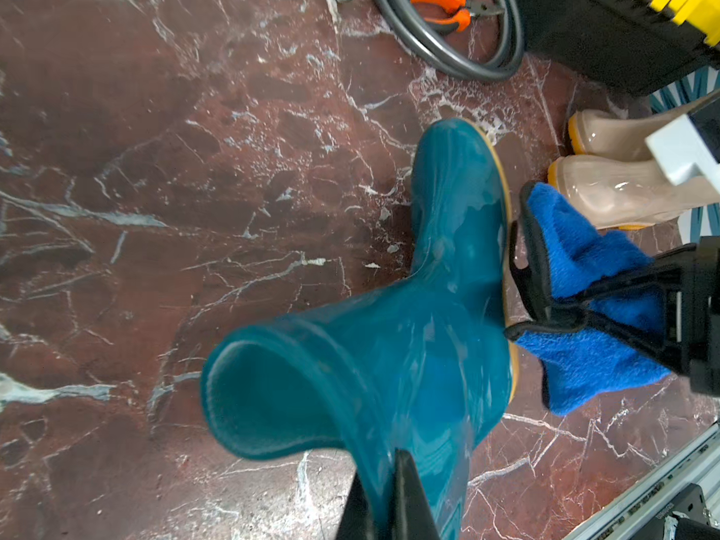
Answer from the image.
**Which is nearest the camera out of the spot at [478, 31] and the spot at [308, 189]?**
spot at [308, 189]

**Give me the depth of the spot at [606, 409]. Give it in millimeters. Digits only.**
418

**Tell me the distance from the viewpoint to the spot at [17, 78]. Give it in millimeters. Digits only.**
229

**Where along the depth axis is the spot at [533, 316], counting from the camera, in millimeters? Digits only.**
243

**how far away is the spot at [114, 5] from the camera in this shot
Give it in millimeters. Digits only.**
259

**I want to know how far the spot at [286, 538] is from the camera. Give it in millimeters. Digits only.**
247

